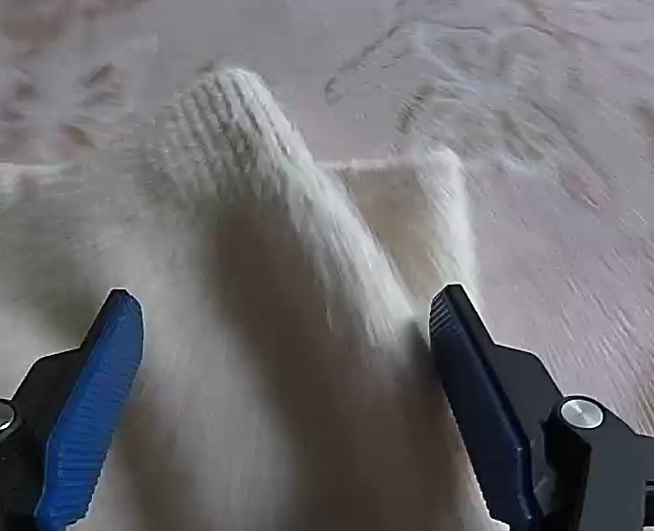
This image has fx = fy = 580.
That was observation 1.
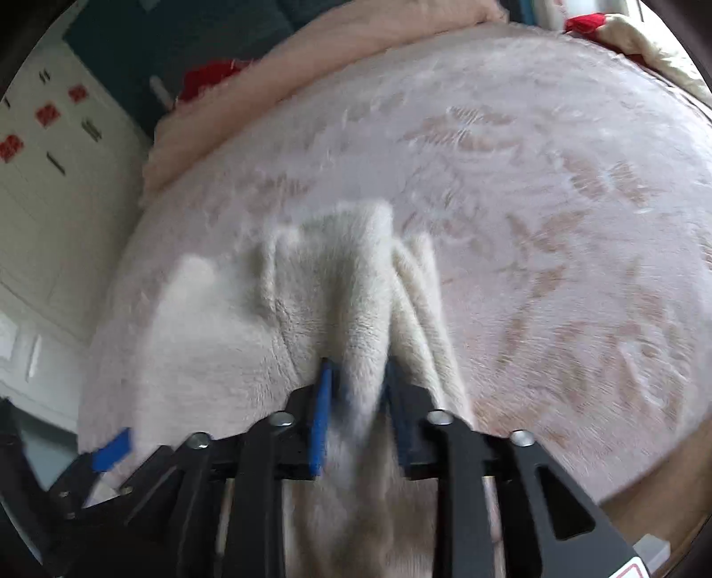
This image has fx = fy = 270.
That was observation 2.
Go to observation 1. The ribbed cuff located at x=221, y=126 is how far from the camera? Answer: It's about 6.5in away.
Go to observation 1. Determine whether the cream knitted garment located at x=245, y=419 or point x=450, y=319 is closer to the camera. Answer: point x=450, y=319
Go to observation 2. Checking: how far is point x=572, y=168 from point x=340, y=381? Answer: 9.8in
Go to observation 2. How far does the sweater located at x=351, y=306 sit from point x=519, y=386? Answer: 3.8in
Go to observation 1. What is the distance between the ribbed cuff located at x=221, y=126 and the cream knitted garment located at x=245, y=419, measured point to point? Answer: About 3.3in apart.
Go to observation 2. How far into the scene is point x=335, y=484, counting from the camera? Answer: Close to 3.9in.
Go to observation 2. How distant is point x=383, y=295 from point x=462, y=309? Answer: Straight line: 2.4in.
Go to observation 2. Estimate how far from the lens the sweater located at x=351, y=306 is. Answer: Roughly 5.0in from the viewpoint.
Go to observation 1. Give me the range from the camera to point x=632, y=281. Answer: Somewhere near 6.4in.
